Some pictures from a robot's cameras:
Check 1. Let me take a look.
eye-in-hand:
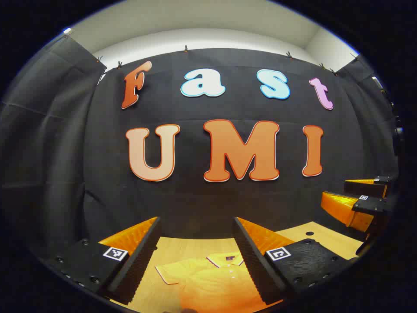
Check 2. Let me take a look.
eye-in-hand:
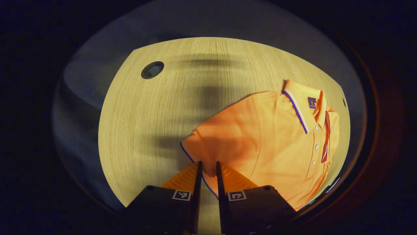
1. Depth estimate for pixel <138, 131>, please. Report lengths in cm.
15 cm
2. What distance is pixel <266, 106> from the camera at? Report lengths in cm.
15 cm
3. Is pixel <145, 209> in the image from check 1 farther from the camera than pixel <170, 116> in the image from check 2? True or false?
true
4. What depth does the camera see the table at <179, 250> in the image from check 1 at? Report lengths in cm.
51 cm
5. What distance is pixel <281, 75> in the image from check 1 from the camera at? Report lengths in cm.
59 cm
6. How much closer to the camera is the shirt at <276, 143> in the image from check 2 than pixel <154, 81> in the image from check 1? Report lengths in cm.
50 cm
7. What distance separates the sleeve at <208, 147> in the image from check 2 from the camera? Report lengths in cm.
15 cm
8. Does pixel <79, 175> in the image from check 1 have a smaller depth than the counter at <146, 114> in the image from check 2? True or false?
false
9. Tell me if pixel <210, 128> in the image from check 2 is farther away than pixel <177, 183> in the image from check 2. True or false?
true
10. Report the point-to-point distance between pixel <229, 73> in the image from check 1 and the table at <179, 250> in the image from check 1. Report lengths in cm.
107 cm
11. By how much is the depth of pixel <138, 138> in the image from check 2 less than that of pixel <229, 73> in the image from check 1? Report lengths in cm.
50 cm
